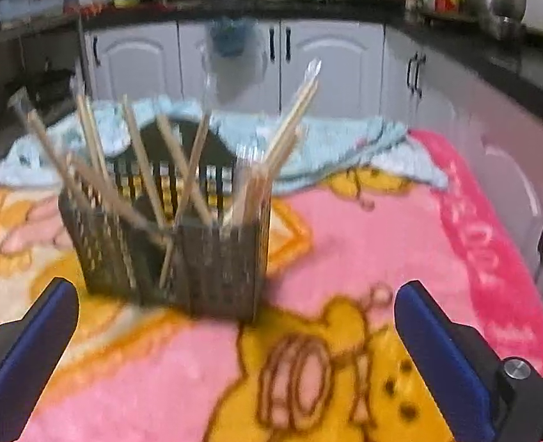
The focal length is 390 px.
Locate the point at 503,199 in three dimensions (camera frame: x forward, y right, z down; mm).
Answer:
(575, 389, -25)

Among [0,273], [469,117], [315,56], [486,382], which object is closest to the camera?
[486,382]

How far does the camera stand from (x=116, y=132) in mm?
624

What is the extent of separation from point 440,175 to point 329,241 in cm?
24.9

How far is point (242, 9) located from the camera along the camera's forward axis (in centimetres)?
134.0

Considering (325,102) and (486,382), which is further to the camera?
(325,102)

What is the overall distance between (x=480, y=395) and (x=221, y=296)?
27.7 centimetres

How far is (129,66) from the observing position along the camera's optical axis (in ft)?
4.85

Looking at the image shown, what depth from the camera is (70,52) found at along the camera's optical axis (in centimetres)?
142.3

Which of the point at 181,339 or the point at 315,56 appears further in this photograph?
the point at 315,56

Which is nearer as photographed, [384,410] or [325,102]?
[384,410]

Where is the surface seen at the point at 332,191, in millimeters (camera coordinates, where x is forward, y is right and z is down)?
(534, 83, -40)

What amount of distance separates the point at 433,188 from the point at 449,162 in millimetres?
104

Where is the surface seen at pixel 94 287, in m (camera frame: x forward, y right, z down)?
(0.359, -0.173, 0.070)

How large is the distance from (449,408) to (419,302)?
3.3 cm

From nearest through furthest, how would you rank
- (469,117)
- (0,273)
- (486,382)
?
(486,382) → (0,273) → (469,117)

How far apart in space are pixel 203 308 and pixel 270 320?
0.200 ft

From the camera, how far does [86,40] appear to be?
4.647 ft

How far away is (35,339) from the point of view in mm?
83

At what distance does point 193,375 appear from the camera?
0.970 feet

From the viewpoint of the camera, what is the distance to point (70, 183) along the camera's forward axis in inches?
11.98

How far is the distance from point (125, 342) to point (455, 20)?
107.0cm

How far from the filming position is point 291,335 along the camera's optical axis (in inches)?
13.15
